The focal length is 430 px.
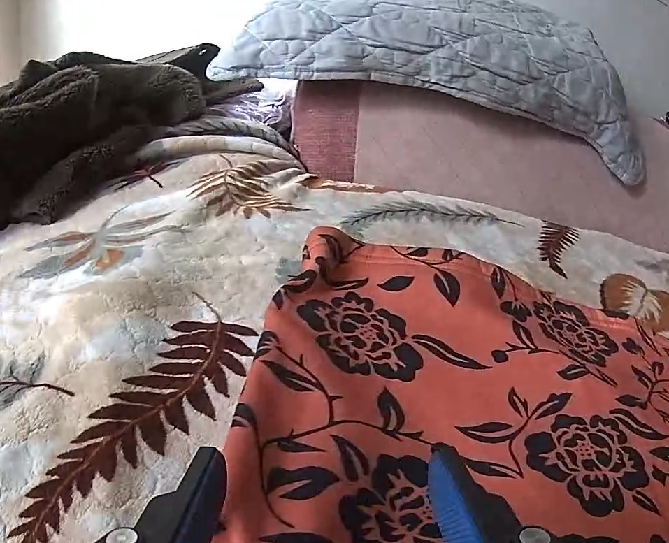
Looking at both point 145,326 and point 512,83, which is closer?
point 145,326

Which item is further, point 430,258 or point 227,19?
point 227,19

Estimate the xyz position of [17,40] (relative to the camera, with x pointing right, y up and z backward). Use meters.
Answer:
(-0.832, 0.679, -0.802)

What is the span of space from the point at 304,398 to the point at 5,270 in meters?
0.328

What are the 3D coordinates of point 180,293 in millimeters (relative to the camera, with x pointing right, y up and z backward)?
(-118, -14, -315)

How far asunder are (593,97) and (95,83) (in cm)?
66.9

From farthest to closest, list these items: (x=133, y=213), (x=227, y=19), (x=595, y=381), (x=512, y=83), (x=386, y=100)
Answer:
1. (x=227, y=19)
2. (x=386, y=100)
3. (x=512, y=83)
4. (x=133, y=213)
5. (x=595, y=381)

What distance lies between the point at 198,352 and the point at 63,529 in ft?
0.479

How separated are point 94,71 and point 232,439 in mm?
544

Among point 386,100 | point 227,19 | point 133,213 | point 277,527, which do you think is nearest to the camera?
point 277,527

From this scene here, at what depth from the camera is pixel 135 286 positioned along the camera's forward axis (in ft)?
0.956

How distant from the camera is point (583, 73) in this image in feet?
1.615

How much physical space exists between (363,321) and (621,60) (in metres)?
0.934

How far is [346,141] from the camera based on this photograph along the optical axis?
2.031 ft

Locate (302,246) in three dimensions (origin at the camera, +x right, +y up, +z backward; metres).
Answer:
(-0.031, 0.024, -0.413)

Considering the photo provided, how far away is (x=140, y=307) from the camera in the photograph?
0.280m

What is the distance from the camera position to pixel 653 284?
1.487ft

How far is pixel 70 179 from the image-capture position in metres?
0.438

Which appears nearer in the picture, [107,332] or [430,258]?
[107,332]

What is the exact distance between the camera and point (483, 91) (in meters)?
0.515

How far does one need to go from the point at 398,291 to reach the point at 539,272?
8.41 inches

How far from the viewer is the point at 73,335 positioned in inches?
9.84

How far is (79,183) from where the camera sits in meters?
0.450
